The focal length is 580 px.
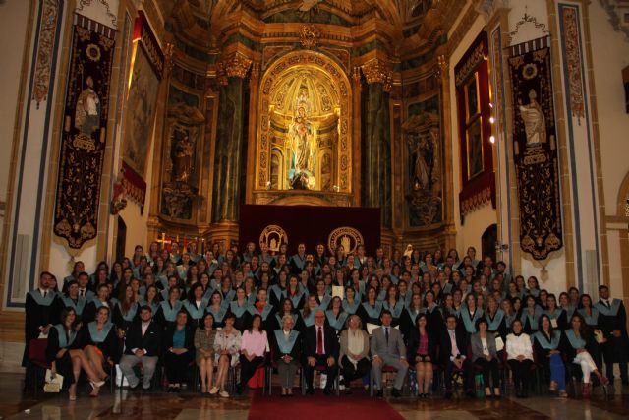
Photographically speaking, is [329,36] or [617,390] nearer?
[617,390]

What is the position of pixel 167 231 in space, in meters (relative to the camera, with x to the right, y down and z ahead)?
(-4.20, 0.62, 16.70)

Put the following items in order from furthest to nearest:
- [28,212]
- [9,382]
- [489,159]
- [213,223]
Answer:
[213,223], [489,159], [28,212], [9,382]

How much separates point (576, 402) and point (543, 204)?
15.1 feet

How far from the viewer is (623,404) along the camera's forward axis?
291 inches

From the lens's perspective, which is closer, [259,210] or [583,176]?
[583,176]

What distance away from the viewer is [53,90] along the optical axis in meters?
10.8

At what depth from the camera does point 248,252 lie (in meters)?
11.8

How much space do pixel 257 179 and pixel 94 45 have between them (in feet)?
26.1

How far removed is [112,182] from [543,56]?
29.0ft

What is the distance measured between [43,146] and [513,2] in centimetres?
972

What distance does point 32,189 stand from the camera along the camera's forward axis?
407 inches

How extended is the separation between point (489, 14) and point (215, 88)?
902 cm

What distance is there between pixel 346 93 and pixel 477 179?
6223 mm

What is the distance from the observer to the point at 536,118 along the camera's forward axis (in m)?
11.6

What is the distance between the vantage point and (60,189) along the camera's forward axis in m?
10.5

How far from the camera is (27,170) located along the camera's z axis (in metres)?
10.4

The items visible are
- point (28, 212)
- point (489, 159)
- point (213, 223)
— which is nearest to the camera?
point (28, 212)

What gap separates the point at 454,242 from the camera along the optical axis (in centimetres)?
1612

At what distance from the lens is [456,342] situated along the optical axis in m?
8.46

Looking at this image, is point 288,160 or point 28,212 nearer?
point 28,212

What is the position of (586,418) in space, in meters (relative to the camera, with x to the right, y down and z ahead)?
(3.00, 2.30, 6.46)

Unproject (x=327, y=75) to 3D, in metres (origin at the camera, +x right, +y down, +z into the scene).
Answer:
(0.44, -4.46, 19.39)
